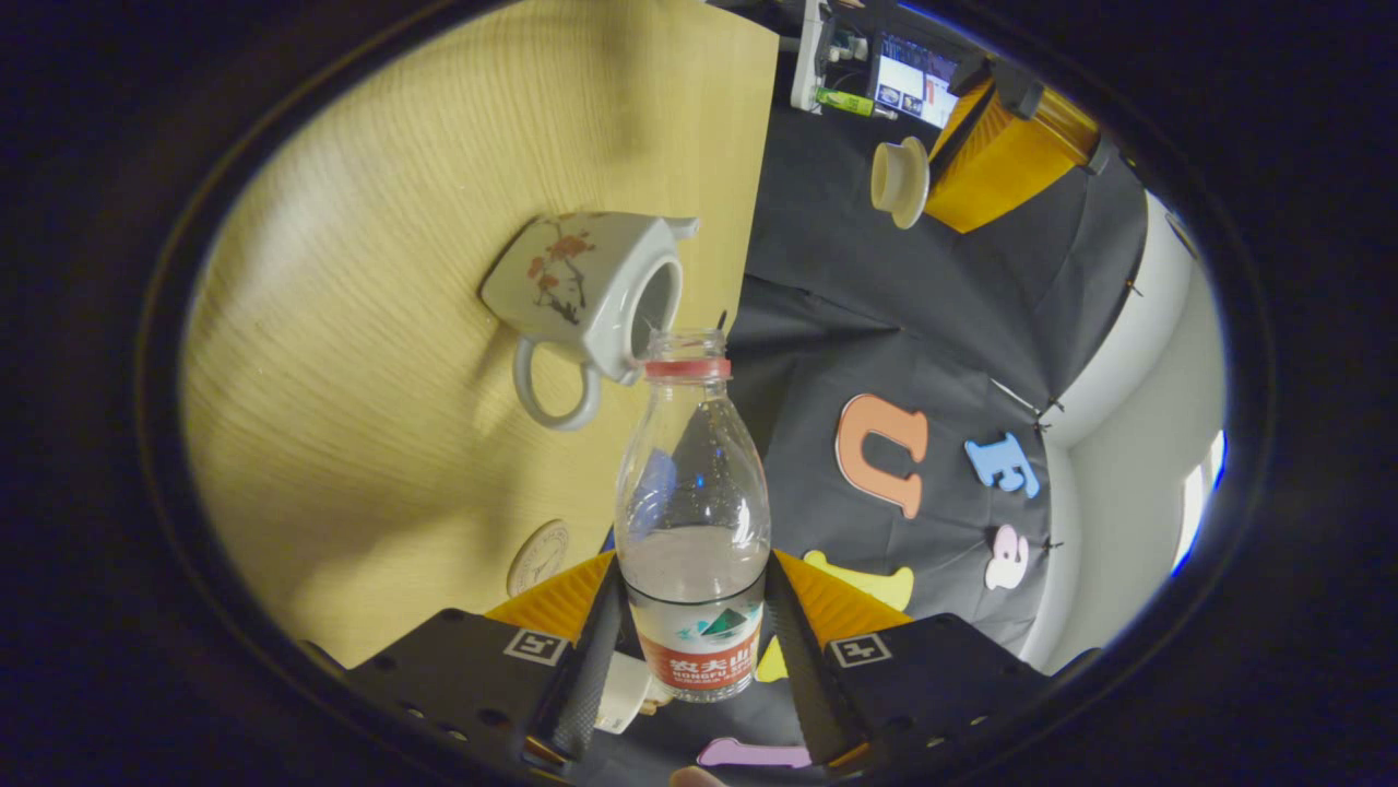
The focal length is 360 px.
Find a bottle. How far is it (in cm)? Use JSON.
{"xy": [691, 482], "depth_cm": 11.2}
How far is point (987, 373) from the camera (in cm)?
73.1
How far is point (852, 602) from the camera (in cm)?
9.5
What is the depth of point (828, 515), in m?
0.673
